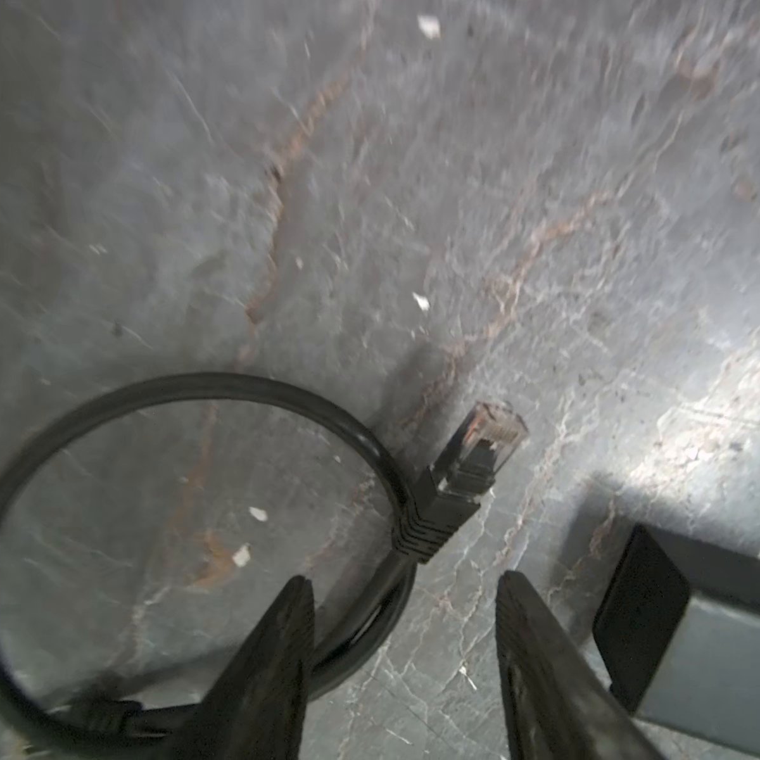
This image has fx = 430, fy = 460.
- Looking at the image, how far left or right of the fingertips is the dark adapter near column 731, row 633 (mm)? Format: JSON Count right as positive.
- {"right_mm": 72}
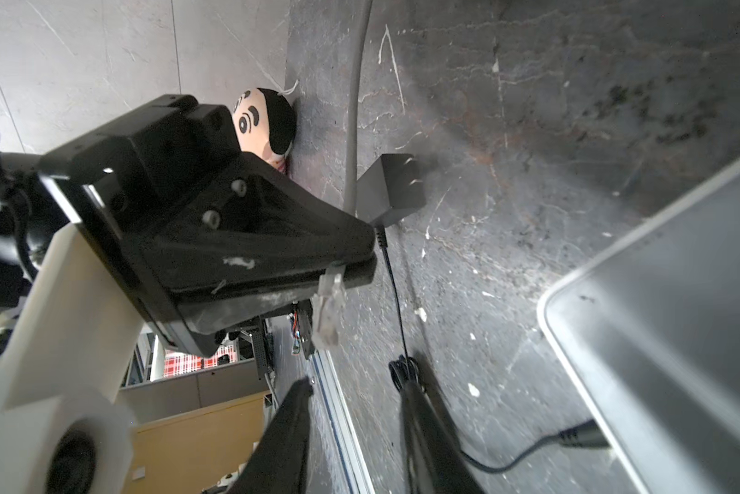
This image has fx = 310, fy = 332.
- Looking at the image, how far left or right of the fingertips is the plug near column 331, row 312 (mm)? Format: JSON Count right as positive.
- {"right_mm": -8}
